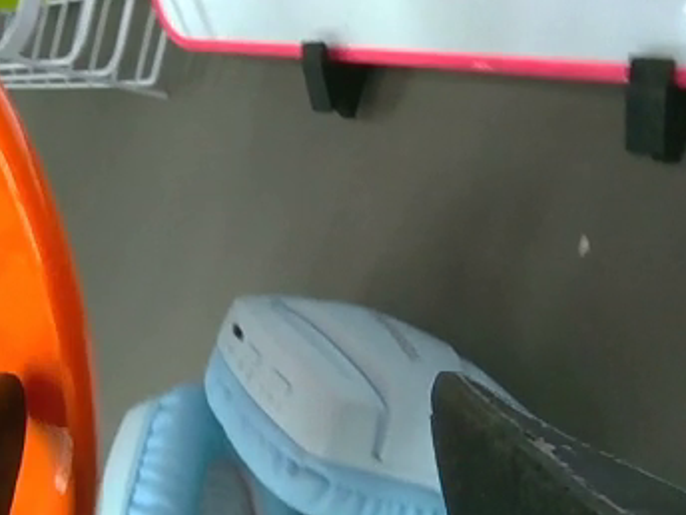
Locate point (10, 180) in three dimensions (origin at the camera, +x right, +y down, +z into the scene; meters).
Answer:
(-0.052, -0.012, 0.117)

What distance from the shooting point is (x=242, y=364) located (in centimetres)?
26.4

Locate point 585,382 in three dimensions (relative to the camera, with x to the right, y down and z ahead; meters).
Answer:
(0.082, 0.043, 0.277)

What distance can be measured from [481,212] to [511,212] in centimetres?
1.3

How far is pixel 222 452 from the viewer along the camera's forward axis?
304 mm

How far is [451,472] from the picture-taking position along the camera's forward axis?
13.9cm

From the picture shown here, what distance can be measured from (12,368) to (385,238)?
21.7 cm

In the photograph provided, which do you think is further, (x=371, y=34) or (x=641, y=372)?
(x=371, y=34)

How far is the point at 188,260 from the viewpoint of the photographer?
1.390 feet

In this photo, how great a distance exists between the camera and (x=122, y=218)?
1.546 ft

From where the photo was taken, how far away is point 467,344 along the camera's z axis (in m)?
0.308

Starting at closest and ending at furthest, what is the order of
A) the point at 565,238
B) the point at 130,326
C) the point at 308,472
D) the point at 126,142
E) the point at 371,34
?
1. the point at 308,472
2. the point at 565,238
3. the point at 371,34
4. the point at 130,326
5. the point at 126,142

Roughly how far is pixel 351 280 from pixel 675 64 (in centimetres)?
15.5

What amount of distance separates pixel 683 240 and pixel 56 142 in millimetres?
427

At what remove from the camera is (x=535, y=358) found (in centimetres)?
29.0

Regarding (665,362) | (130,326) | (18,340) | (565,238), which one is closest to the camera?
(18,340)

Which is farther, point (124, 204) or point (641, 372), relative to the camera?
point (124, 204)

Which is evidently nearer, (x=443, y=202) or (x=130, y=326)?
(x=443, y=202)

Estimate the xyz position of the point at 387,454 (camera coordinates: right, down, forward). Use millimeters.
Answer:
(12, 57, 226)

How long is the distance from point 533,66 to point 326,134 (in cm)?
12.1

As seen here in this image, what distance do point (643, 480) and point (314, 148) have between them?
0.971ft

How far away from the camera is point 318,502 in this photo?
0.229 metres

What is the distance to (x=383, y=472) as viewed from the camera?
0.226 meters
